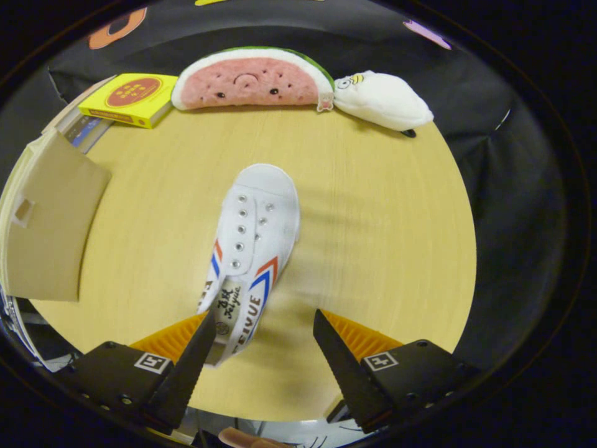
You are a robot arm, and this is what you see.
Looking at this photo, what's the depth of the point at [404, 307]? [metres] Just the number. 0.206
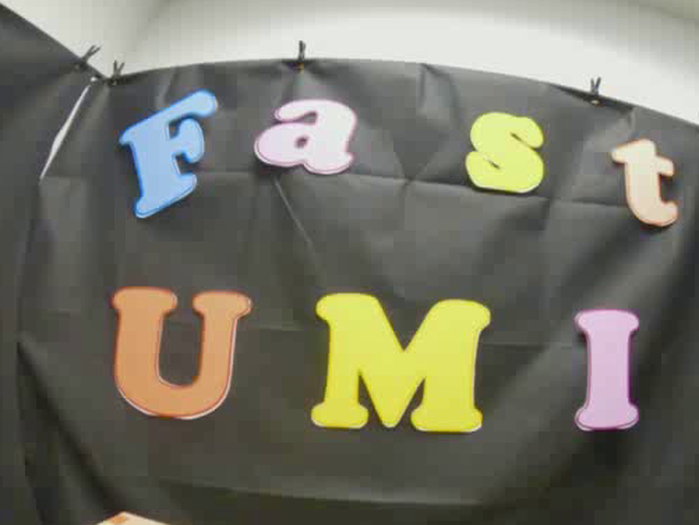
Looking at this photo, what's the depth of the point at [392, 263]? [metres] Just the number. 0.905
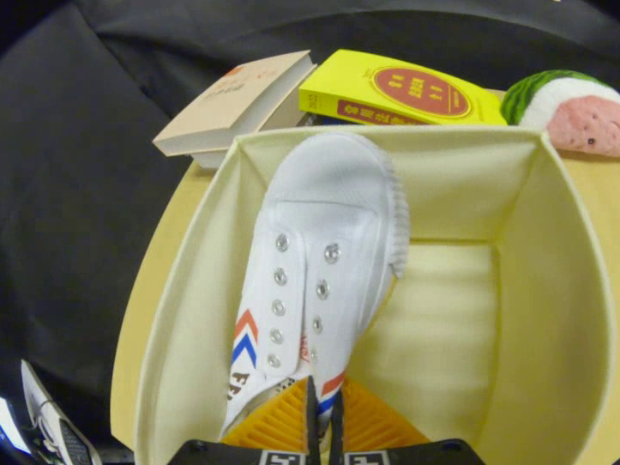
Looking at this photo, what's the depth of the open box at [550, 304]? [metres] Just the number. 0.103
